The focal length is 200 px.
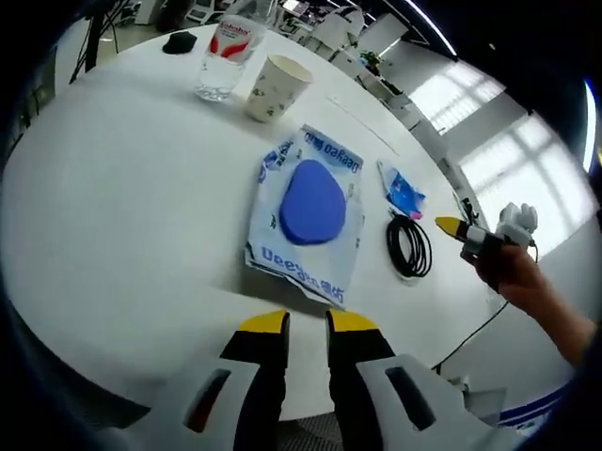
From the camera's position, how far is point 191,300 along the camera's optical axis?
0.111 meters

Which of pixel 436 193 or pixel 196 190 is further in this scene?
pixel 436 193

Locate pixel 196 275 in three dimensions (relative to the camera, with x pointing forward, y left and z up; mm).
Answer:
(120, 78, -36)

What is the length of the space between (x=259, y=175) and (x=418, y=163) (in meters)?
0.741

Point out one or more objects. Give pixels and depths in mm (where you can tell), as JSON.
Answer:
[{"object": "small blue tissue packet", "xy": [403, 191], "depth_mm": 385}, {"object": "paper cup", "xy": [274, 87], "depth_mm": 181}, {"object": "clear water bottle", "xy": [226, 52]}, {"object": "wet-wipe pack", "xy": [308, 214], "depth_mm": 195}, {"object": "coiled black cable", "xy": [409, 246]}]

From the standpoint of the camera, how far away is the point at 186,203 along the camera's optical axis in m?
0.136

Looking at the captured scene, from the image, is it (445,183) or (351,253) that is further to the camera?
(445,183)

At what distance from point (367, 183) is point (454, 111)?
3947 millimetres

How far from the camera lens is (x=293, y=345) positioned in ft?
0.454

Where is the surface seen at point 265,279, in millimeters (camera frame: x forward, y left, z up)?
(151, 33, -44)

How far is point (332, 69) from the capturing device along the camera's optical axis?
2.209ft

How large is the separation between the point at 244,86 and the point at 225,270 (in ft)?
0.912

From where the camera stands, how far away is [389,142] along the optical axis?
0.559 metres

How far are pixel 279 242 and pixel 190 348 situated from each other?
0.109 m

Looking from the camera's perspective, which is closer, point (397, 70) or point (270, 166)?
point (270, 166)

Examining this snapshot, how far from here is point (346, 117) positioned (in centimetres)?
42.1

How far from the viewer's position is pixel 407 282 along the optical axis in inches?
10.82

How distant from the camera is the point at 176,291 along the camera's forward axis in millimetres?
107
